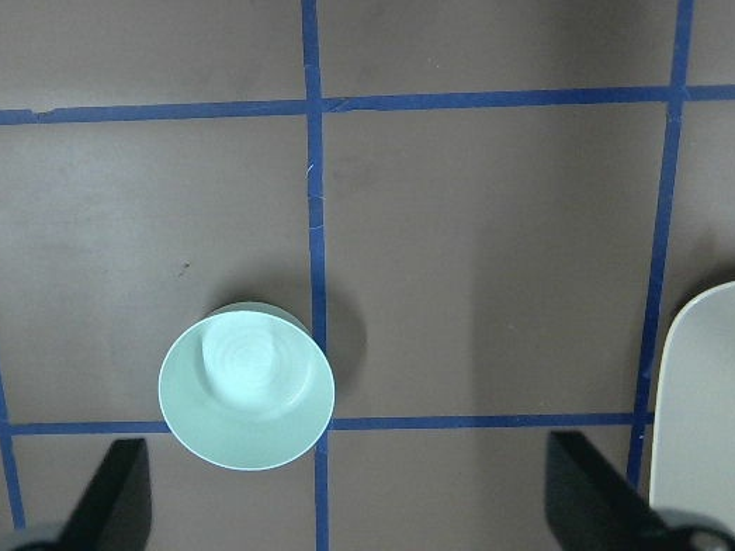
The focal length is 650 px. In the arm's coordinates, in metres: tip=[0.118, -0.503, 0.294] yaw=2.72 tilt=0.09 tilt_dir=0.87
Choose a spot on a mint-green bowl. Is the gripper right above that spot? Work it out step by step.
Mint-green bowl: pixel (246, 390)
Spot straight below the gripper: (326, 218)
Gap right in the picture ≈ -0.061 m
Gap up in the picture ≈ -0.128 m
Picture right, in the arm's axes = (cos(yaw), sin(yaw)) = (cos(2.72), sin(2.72)) = (-0.912, 0.409)
Picture up, in the arm's axes = (-sin(yaw), cos(yaw)) = (-0.409, -0.912)
Move = gap right × picture right + gap up × picture up = -0.061 × (-0.912, 0.409) + (-0.128) × (-0.409, -0.912) = (0.108, 0.092) m
New position = tip + move = (0.118, -0.503) + (0.108, 0.092) = (0.226, -0.411) m
Length of the move = √(0.108² + 0.092²) = 0.142 m
Lined up (within 0.02 m)? 0.142 ≥ 0.02, so no
